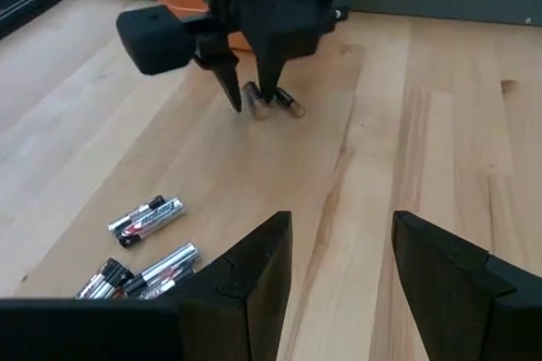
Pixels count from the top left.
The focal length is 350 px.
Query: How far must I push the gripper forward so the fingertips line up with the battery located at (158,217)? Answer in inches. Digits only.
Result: 5.2
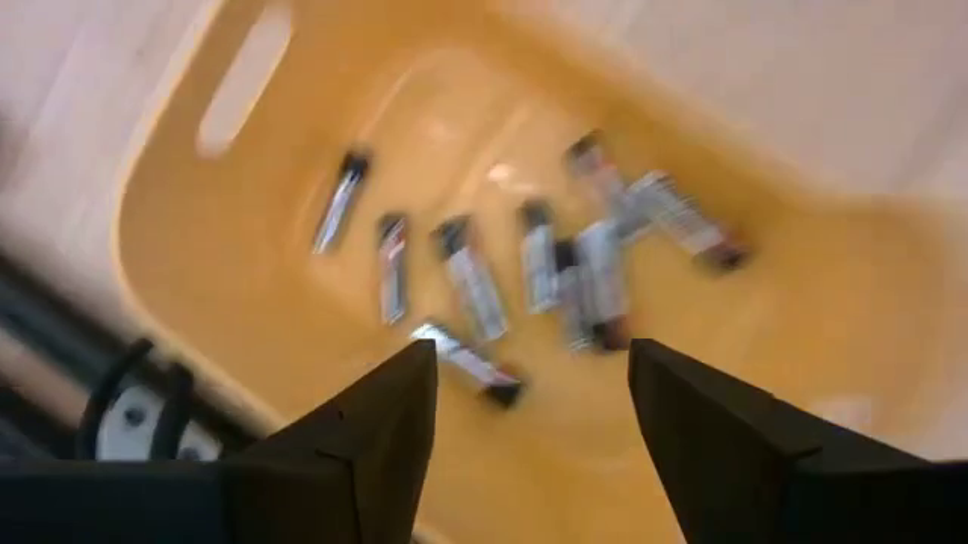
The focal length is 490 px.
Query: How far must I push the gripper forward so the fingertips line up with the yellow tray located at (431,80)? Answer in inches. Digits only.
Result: 4.6
